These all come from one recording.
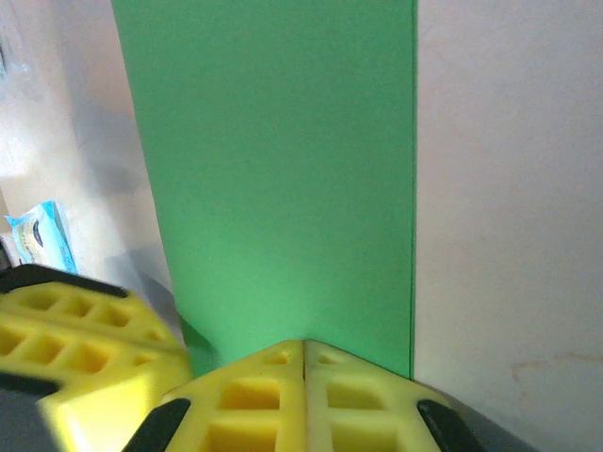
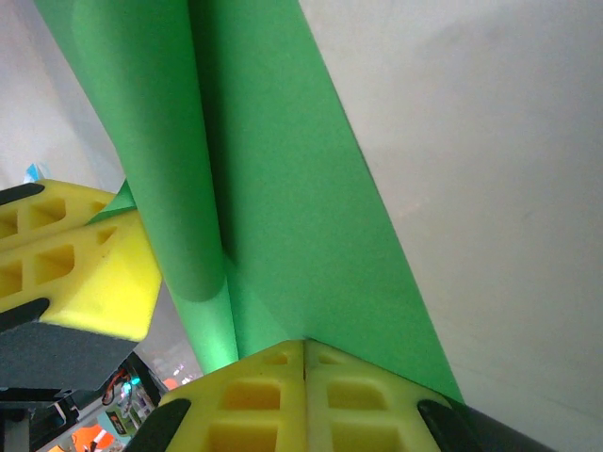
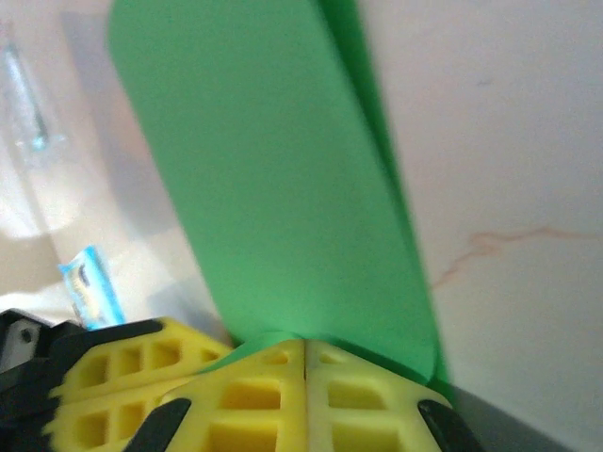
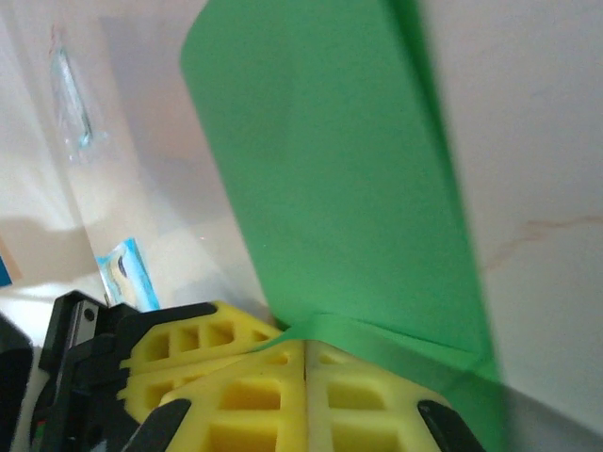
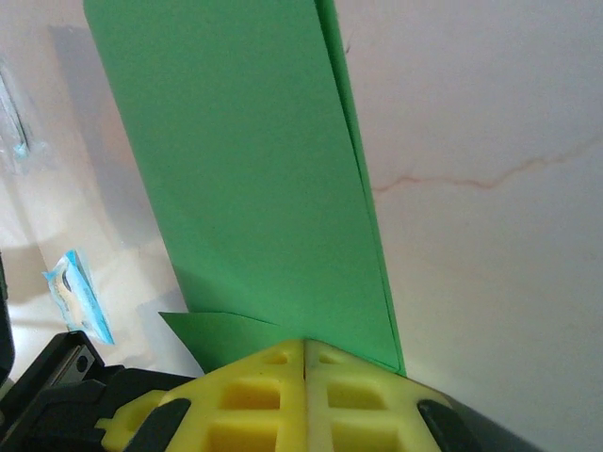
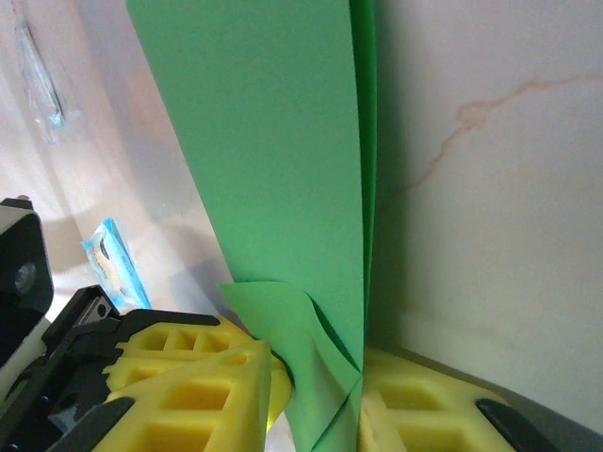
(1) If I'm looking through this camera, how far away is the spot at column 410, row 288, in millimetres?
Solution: 78
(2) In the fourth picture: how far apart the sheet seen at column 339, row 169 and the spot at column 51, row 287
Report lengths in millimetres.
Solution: 729
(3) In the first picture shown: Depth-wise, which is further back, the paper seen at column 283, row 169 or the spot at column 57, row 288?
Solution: spot at column 57, row 288
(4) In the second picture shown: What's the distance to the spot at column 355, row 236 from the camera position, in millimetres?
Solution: 63
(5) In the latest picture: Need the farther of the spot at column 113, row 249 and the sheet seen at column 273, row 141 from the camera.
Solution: spot at column 113, row 249
